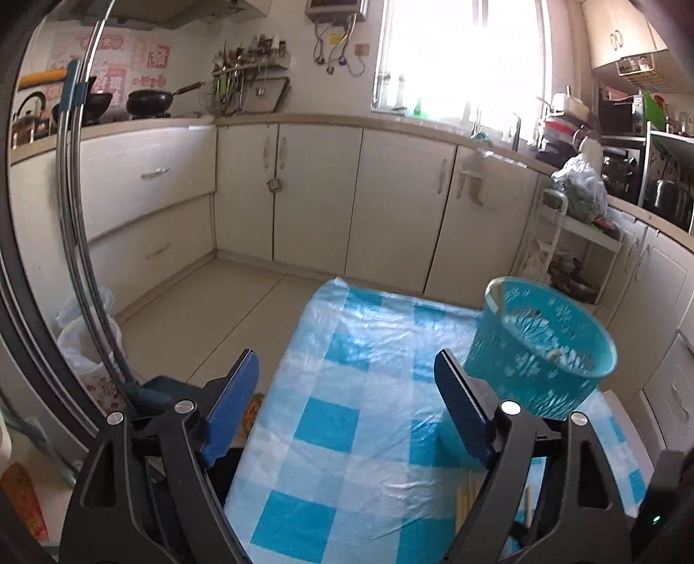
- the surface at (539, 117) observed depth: 1.05 m
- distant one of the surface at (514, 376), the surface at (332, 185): The surface at (332, 185)
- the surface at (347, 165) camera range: 0.99 m
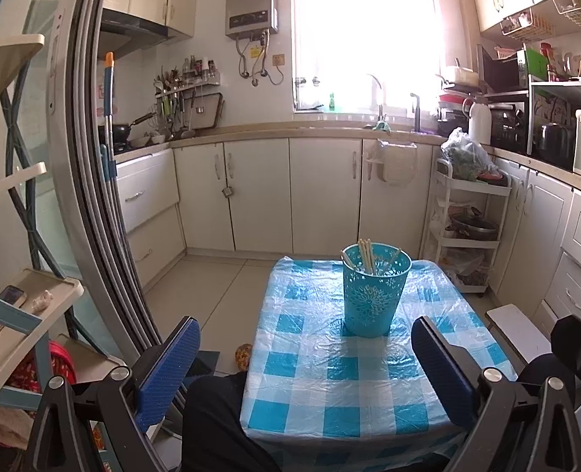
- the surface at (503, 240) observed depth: 0.97 m
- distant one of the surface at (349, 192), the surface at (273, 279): The surface at (349, 192)
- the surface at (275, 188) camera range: 1.39 m
